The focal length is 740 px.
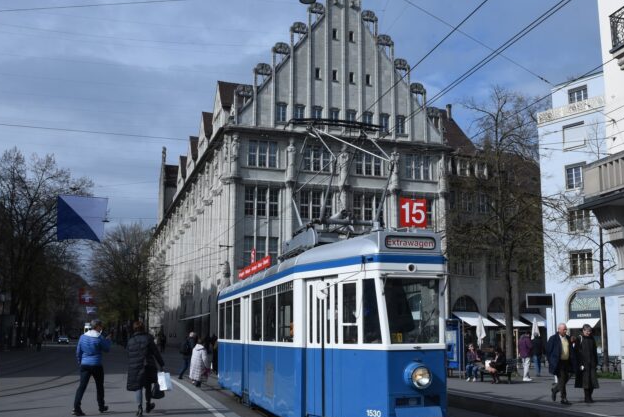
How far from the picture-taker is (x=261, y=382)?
43.5 ft

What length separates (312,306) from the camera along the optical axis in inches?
405

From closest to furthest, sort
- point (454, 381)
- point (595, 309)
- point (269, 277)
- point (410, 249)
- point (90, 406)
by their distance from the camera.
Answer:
point (410, 249) < point (269, 277) < point (90, 406) < point (454, 381) < point (595, 309)

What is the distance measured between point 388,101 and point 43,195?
85.2ft

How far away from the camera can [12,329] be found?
62.5 metres

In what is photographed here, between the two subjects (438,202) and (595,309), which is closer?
(595,309)

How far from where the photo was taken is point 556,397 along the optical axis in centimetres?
1686

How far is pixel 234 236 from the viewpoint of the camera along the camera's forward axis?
173 ft

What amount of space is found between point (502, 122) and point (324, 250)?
20839mm

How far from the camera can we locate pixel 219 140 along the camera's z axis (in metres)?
57.5

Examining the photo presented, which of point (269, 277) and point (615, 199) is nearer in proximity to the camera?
point (269, 277)

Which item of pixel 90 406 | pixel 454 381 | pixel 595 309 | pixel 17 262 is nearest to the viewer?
pixel 90 406

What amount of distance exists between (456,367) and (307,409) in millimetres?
18187

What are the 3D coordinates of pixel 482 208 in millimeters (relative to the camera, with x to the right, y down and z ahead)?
(7739, -1, 33374)

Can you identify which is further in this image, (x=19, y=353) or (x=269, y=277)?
(x=19, y=353)

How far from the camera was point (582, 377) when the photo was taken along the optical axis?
1640 centimetres

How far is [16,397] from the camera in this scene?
59.3ft

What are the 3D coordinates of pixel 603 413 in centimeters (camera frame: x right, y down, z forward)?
(549, 386, 1370)

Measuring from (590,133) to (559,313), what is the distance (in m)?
9.92

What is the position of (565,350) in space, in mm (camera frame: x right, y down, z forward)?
(5626, 3149, 16198)

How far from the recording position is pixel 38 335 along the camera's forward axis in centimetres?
6539

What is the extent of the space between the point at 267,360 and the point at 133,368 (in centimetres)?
296

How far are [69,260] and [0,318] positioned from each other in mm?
8991
